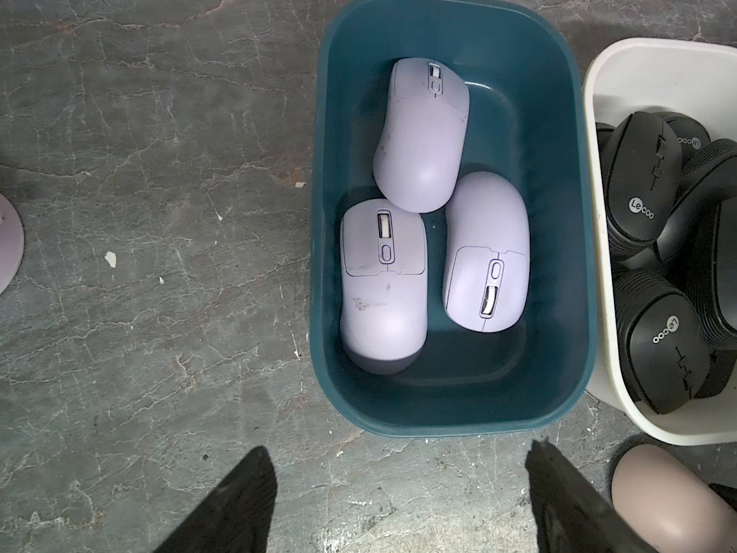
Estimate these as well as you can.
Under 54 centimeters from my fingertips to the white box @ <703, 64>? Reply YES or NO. YES
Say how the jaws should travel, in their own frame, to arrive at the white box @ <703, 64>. right by 21.9 centimeters, up by 8.8 centimeters, forward by 23.8 centimeters
